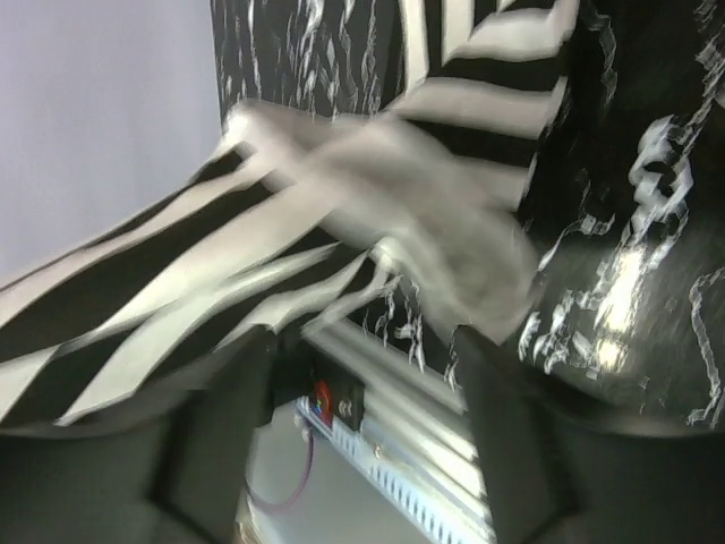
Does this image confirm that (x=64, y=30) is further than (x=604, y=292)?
Yes

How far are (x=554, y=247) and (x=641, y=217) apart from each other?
50 mm

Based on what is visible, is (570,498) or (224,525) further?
(224,525)

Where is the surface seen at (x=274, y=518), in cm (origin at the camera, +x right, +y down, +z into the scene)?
(-16.3, 42.5, 77.5)

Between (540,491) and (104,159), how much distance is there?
679 mm

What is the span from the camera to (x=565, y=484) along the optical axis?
0.066 m

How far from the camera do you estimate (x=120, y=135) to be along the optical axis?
1.971ft

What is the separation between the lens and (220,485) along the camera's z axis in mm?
98

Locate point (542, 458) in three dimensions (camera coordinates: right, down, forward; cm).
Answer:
(3.0, 3.1, 7.5)

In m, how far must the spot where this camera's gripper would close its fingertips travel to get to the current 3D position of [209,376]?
0.061

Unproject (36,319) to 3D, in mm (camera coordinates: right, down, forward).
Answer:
(-116, 15, 154)

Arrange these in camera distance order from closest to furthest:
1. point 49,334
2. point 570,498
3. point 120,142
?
point 570,498
point 49,334
point 120,142

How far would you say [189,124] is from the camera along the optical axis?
2.130ft

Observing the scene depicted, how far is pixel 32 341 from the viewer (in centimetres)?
15.3

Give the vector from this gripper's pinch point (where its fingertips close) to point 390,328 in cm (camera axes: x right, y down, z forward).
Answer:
(2.3, 2.6, 25.0)

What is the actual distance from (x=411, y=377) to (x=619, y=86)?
0.267 m

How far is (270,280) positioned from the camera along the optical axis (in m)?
0.168

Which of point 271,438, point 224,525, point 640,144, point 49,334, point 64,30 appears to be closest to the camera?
point 224,525

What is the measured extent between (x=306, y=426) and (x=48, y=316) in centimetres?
46.0

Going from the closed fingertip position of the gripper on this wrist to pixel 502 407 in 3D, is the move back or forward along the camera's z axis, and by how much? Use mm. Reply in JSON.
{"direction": "back", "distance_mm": 53}

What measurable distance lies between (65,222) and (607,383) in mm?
656

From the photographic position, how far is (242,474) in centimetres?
11.5

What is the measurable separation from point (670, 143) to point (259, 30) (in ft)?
1.372

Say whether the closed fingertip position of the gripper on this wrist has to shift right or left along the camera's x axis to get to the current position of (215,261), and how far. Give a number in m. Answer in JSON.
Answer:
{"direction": "left", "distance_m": 0.054}

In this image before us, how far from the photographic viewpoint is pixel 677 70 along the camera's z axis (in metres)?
0.195

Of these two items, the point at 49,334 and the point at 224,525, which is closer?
the point at 224,525

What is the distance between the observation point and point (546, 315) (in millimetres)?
273
